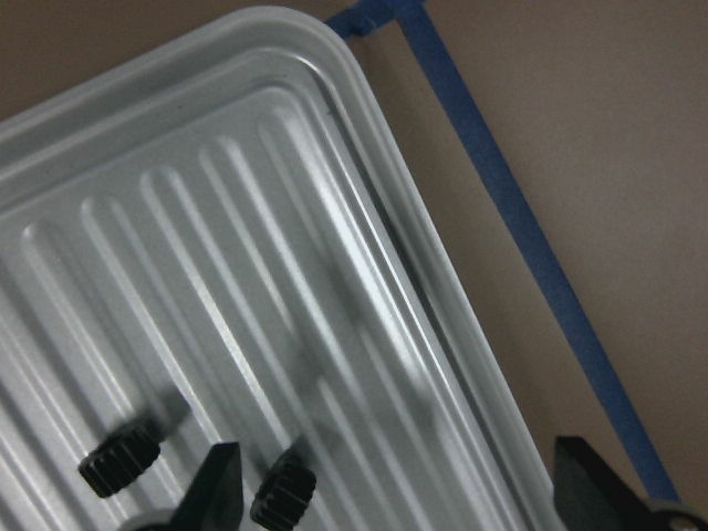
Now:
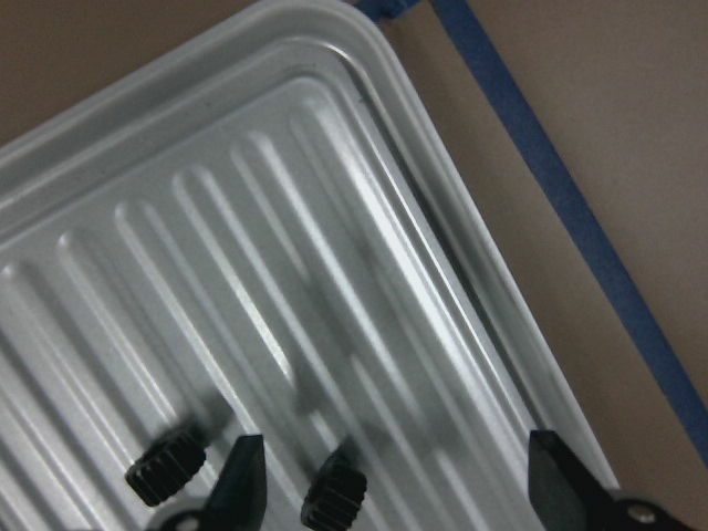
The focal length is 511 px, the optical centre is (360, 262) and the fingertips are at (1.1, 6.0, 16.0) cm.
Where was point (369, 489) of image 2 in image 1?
[318, 487]
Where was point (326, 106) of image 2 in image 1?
[295, 116]
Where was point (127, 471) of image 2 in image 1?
[81, 463]
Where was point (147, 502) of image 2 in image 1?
[99, 493]
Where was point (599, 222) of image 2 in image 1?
[548, 242]
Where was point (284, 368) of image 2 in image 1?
[242, 368]
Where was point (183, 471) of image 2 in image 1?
[136, 465]
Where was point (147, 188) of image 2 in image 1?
[115, 185]
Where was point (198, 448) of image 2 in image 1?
[153, 442]
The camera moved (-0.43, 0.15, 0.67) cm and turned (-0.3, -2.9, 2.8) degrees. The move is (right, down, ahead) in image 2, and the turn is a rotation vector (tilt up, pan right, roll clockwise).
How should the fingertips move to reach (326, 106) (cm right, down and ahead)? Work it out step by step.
Same point in image 1: (295, 116)
Lens distortion: small
With the camera's turn undone = (295, 116) rotated by (0.3, 2.9, -2.8) degrees = (314, 117)
Shift in x = 314 - 326 = -12 px
Pixels from centre = 314 - 360 = -46 px
Depth = (focal length * move right - pixels from centre * move ahead) / shift = (511 * (-0.43) - (-46) * 0.67) / (-12) = (-219.73 - (-30.82)) / (-12) = -188.91 / (-12) = 15.7 cm
Right of the camera = (x - centre x) * depth / focal length = (326 - 360) * 15.7 / 511 = -1.0 cm
Down from the camera = (y - centre y) * depth / focal length = (106 - 262) * 15.7 / 511 = -4.8 cm
Offset = (right, down, depth) - fingertips = (-1.0, -4.8, 15.7) - (1.1, 6.0, 16.0) = (-2.1, -10.8, -0.3) cm
Between the fingers? no
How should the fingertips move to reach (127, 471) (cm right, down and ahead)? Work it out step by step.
Same point in image 1: (81, 463)
Lens distortion: small
With the camera's turn undone = (81, 463) rotated by (0.3, 2.9, -2.8) degrees = (124, 467)
Shift in y = 467 - 471 = -4 px, too small to triangulate
Depth by eye: about 15.0 cm
Right of the camera = (x - centre x) * depth / focal length = (127 - 360) * 15.0 / 511 = -6.8 cm
Down from the camera = (y - centre y) * depth / focal length = (471 - 262) * 15.0 / 511 = 6.1 cm
Offset = (right, down, depth) - fingertips = (-6.8, 6.1, 15.0) - (1.1, 6.0, 16.0) = (-7.9, 0.1, -1.0) cm
Between the fingers? no
